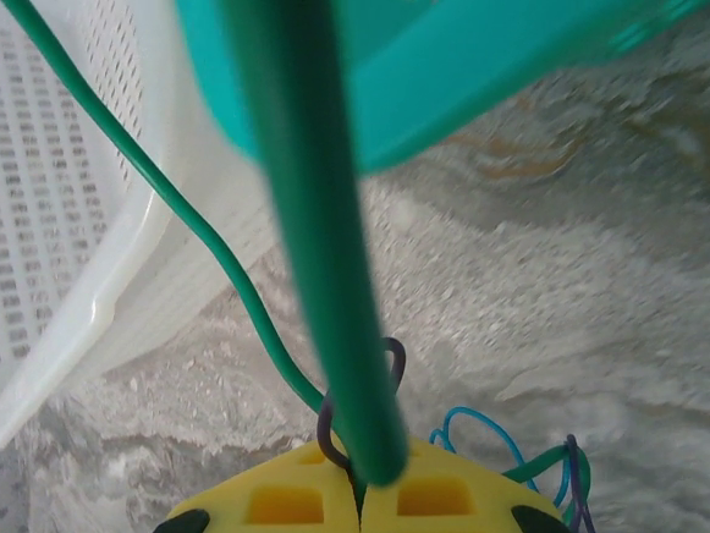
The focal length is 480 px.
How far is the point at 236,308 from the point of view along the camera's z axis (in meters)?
0.255

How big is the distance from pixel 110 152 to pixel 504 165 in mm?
288

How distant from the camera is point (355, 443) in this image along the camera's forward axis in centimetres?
6.8

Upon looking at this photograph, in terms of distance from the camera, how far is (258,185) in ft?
0.473

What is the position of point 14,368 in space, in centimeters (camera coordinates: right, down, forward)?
(-18.4, 5.5, 25.3)

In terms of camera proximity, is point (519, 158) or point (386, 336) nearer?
point (519, 158)

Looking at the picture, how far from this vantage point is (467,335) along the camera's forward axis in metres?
0.166

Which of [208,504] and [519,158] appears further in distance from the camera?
[519,158]

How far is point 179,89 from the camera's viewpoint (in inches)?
3.45

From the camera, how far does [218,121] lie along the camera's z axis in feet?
0.248

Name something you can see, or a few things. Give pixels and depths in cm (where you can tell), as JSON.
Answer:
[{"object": "teal basket", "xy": [449, 55], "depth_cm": 5.0}, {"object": "green cable", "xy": [314, 225]}]

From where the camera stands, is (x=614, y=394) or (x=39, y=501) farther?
(x=39, y=501)

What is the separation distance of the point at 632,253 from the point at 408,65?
0.108 metres

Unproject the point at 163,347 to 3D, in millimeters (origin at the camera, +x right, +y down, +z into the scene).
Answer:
(-126, 54, 311)

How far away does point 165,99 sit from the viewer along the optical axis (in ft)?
0.286

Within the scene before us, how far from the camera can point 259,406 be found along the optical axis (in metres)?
0.246

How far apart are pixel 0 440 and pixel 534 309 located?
21.1 centimetres

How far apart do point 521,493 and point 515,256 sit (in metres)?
0.099
